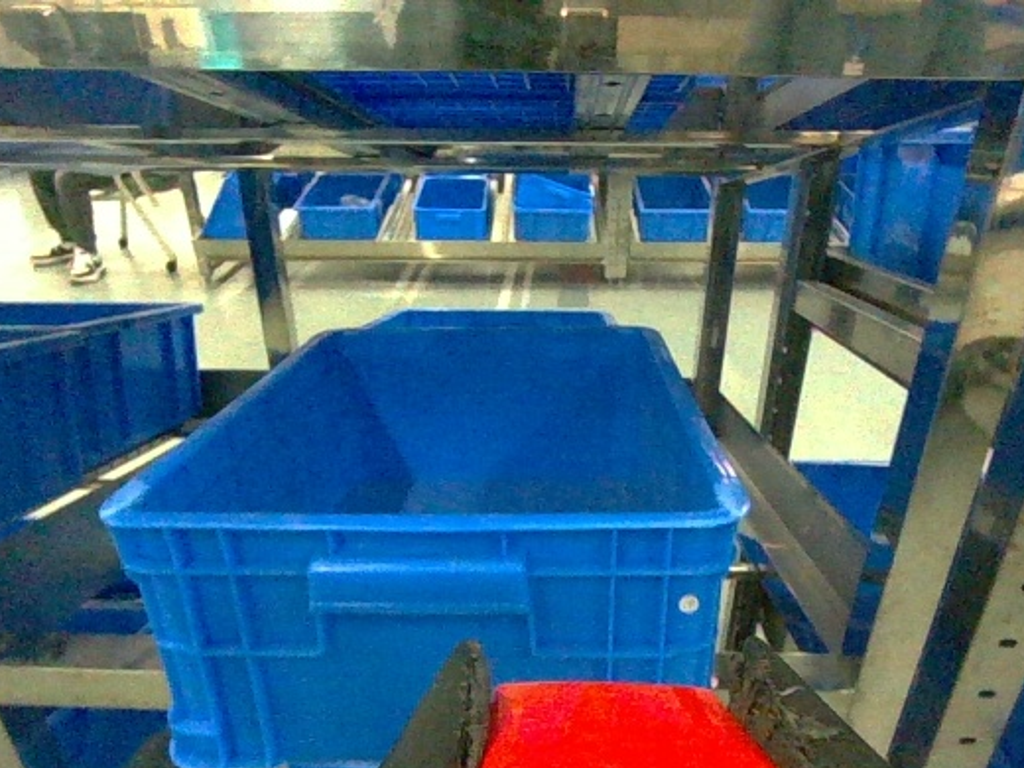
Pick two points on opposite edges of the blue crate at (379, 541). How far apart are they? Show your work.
Real size: about 32.9 cm
Opposite edges: (144, 597), (725, 460)
Apparent size = sqrt((725 - 144)^2 + (597 - 460)^2) = 597 px
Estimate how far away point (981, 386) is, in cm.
44.9
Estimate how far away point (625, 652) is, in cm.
42.3
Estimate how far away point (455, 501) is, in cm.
78.7
